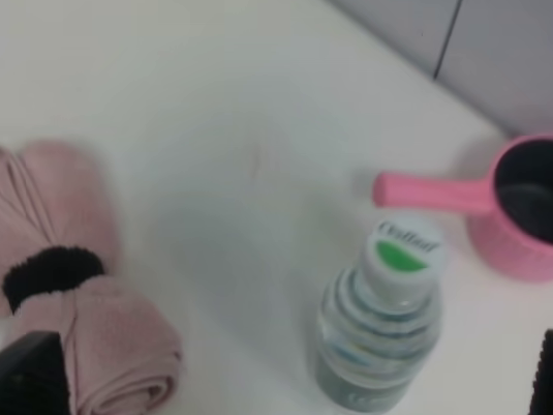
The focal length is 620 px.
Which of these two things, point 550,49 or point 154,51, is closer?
point 550,49

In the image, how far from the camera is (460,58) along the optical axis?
49.1 cm

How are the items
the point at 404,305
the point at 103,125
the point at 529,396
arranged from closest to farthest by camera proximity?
the point at 404,305 < the point at 529,396 < the point at 103,125

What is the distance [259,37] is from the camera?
0.548 metres

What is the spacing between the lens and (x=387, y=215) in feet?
1.513

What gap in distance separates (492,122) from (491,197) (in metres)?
0.130

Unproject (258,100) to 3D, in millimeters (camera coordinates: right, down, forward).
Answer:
(-14, -87, 513)

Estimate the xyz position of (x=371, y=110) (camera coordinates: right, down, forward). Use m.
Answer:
(0.078, -0.080, 0.512)

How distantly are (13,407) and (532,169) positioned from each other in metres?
0.424

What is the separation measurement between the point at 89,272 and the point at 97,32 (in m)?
0.242

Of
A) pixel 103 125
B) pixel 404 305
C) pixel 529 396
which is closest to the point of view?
pixel 404 305

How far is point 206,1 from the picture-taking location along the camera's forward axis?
0.568 m

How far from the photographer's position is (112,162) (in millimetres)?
480

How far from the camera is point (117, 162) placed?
480mm

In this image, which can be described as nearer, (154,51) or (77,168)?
(77,168)

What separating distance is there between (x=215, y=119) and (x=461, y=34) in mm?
200

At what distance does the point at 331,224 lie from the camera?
0.457 metres

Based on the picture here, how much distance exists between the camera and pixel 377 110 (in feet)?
1.680

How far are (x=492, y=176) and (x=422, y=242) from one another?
147 mm

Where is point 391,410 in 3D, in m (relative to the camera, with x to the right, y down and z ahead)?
(0.072, 0.127, 0.388)

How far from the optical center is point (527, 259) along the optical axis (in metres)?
0.407

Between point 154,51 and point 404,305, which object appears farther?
point 154,51

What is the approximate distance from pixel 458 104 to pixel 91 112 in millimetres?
298
